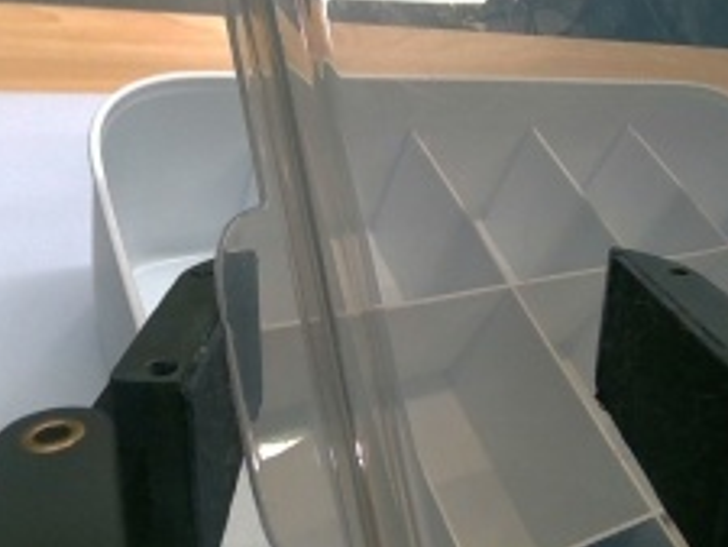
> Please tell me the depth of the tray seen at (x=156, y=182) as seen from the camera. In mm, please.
About 227mm.
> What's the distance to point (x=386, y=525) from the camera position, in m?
Depth: 0.074m.
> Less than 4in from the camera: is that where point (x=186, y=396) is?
Yes
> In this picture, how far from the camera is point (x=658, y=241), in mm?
Roughly 164mm.
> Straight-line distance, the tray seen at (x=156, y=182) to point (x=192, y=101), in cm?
My estimate is 3.0cm.
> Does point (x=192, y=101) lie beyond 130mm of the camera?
Yes
